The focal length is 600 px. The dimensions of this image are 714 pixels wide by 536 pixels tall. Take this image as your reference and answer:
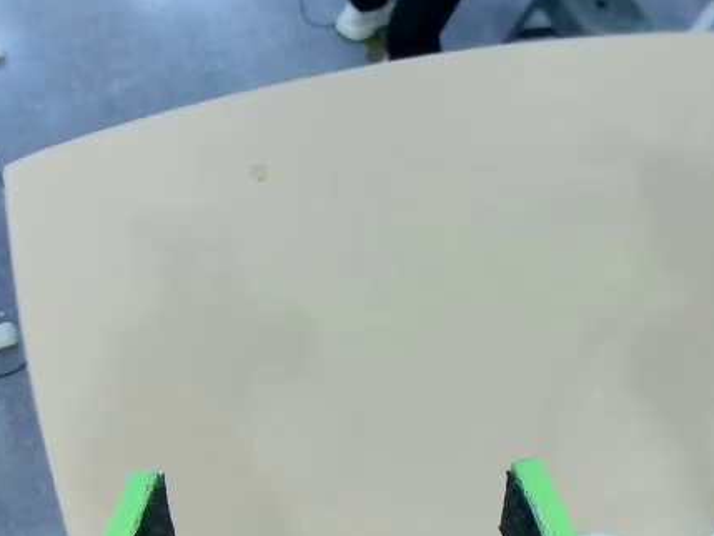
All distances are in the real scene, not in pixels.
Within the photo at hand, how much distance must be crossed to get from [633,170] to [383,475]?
17.60 inches

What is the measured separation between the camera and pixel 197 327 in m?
0.521

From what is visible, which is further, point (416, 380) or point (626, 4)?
point (626, 4)

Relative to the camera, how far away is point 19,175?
55.8cm

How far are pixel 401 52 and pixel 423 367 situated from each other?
1.241 m

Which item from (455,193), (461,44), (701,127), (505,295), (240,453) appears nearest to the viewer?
(240,453)

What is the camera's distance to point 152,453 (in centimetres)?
47.3

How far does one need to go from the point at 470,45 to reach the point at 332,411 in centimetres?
166.1

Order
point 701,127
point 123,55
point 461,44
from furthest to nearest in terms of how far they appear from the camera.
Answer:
point 461,44
point 123,55
point 701,127

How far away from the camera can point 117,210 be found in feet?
1.821

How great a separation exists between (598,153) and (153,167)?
19.13 inches

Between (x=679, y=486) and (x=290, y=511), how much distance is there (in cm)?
38.1

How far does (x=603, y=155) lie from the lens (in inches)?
25.65

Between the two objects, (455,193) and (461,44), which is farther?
(461,44)

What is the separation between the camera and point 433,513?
1.580ft

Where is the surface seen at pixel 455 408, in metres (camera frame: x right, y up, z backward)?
(0.087, -0.123, -0.519)

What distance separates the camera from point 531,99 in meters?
0.670

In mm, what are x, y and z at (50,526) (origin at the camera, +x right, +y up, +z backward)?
(-704, -585, -1170)

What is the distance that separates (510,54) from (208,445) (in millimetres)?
558

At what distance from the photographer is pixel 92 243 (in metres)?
0.539

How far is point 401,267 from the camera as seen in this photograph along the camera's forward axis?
56.6 cm

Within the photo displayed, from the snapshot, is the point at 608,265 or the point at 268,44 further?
the point at 268,44

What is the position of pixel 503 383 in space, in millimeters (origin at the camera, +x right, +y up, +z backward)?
(134, -104, -533)
